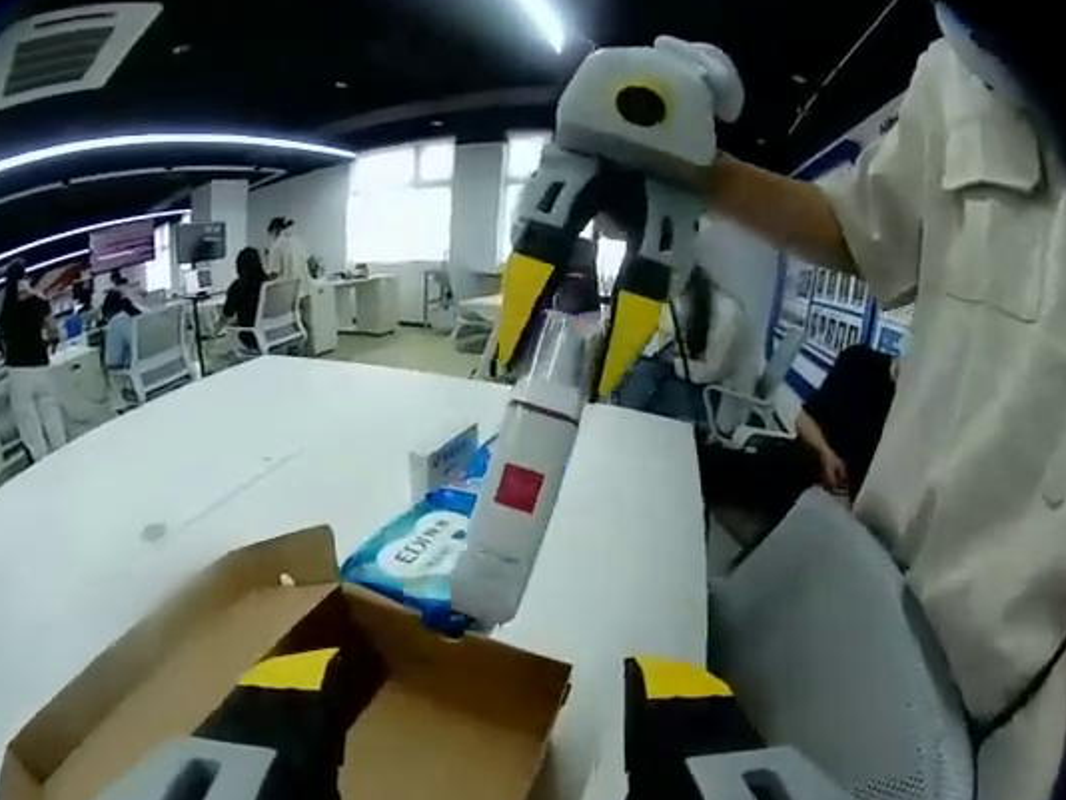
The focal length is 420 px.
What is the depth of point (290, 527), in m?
0.434
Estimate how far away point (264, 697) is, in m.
0.076
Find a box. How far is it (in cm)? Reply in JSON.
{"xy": [448, 747], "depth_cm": 23.4}
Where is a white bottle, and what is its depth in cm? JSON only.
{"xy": [543, 411], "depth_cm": 14.9}
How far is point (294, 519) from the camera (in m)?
0.448
